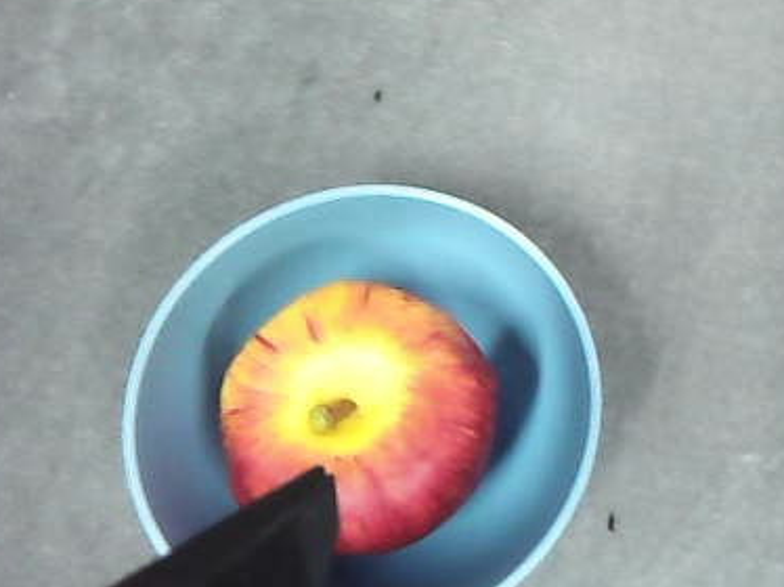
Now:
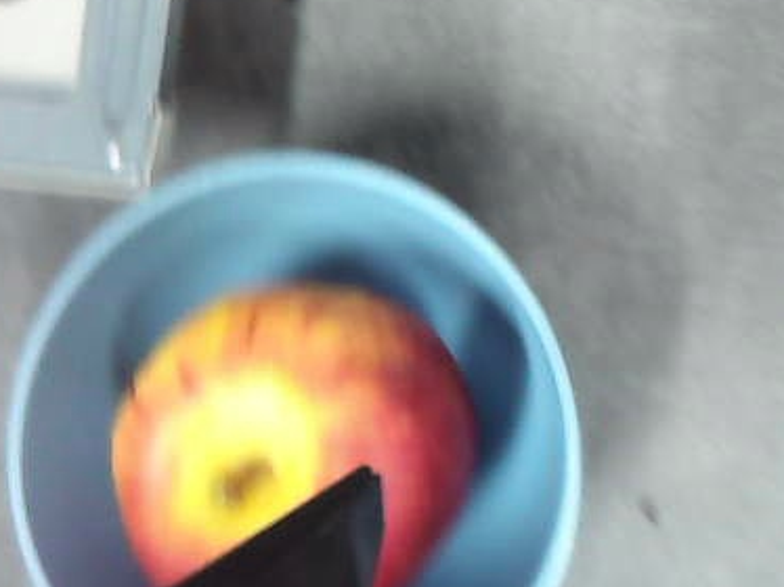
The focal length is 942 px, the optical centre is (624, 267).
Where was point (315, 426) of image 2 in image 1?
[406, 378]
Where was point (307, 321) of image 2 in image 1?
[406, 304]
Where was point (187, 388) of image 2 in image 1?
[311, 334]
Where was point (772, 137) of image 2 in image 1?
[733, 247]
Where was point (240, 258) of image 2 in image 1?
[325, 274]
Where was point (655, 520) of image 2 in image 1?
[613, 528]
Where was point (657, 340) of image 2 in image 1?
[633, 387]
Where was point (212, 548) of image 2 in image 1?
[306, 461]
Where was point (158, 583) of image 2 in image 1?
[252, 488]
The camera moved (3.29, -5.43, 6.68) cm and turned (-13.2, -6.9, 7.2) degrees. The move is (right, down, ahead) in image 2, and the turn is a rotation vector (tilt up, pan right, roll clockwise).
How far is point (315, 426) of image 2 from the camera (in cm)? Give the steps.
Same point in image 1: (406, 378)
Lens distortion: small
Without the rotation = (406, 378) rotated by (13.2, 6.9, -7.2) degrees = (525, 179)
Shift in y = 179 - 426 = -247 px
Pixels from centre = 179 - 267 = -88 px
Depth = (focal length × move down - pixels from centre × move ahead) / shift = (942 × (-5.43) - (-88) × 6.68) / (-247) = (-5115.06 - (-587.84)) / (-247) = -4527.22 / (-247) = 18.3 cm
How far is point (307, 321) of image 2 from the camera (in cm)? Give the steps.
Same point in image 1: (406, 304)
Lens distortion: small
Without the rotation = (406, 304) rotated by (13.2, 6.9, -7.2) degrees = (513, 107)
Shift in y = 107 - 321 = -214 px
Pixels from centre = 107 - 267 = -160 px
Depth = (focal length × move down - pixels from centre × move ahead) / shift = (942 × (-5.43) - (-160) × 6.68) / (-214) = (-5115.06 - (-1068.8)) / (-214) = -4046.26 / (-214) = 18.9 cm
